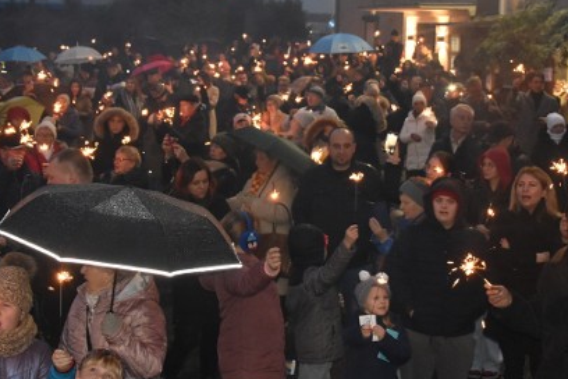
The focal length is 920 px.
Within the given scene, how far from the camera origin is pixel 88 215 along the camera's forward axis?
4714 mm

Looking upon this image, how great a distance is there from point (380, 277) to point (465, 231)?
0.84m

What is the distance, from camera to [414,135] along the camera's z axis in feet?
38.4

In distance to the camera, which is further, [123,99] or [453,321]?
[123,99]

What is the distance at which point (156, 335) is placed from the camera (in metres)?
4.98

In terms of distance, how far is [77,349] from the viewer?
196 inches

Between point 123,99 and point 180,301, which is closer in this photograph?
point 180,301

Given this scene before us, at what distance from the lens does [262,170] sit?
7702mm

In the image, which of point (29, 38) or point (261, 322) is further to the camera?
point (29, 38)

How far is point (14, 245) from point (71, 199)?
1.87 metres

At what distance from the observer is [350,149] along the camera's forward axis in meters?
7.05

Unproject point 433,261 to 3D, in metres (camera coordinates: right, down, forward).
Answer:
(1.00, 0.47, 6.16)

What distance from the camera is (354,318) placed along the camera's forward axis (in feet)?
19.5

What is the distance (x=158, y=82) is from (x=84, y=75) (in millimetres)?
6396

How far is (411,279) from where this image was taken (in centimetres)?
624

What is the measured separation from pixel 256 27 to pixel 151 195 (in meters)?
38.9

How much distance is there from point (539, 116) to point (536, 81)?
51 cm

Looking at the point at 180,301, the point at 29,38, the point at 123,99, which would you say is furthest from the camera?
the point at 29,38

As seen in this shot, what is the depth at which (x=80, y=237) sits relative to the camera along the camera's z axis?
15.1 ft

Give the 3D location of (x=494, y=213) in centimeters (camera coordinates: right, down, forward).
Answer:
(160, 18, 698)

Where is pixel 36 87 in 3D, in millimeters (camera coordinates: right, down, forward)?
(-3681, -1532, 13809)

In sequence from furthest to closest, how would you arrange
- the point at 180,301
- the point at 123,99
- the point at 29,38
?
1. the point at 29,38
2. the point at 123,99
3. the point at 180,301

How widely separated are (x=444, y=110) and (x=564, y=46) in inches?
187
